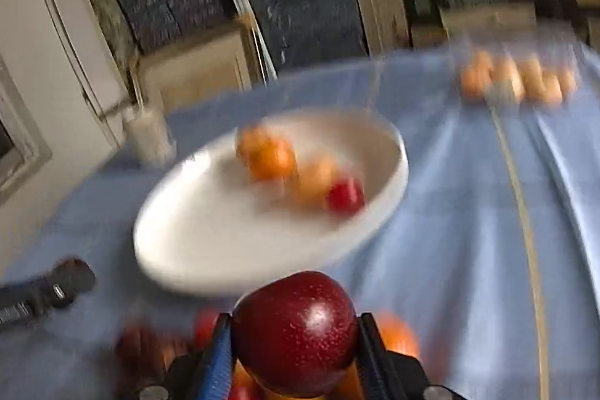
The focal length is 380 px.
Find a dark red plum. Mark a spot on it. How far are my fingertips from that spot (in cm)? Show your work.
Where the fingertips would meet: pixel (297, 335), depth: about 12.9 cm
Dark red plum: pixel (297, 334), depth: about 10.4 cm
Ahead = object depth - fingertip depth = 10.4 - 12.9 = -2.5 cm
Right of the fingertips: about 0.0 cm
Down from the fingertips: about -0.7 cm
Straight-line distance = sqrt(ahead^2 + right^2 + down^2) = sqrt((-2.5)^2 + 0.0^2 + (-0.7)^2) = 2.6 cm
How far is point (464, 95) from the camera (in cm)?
41.2
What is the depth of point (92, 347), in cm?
28.7
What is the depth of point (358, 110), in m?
0.471
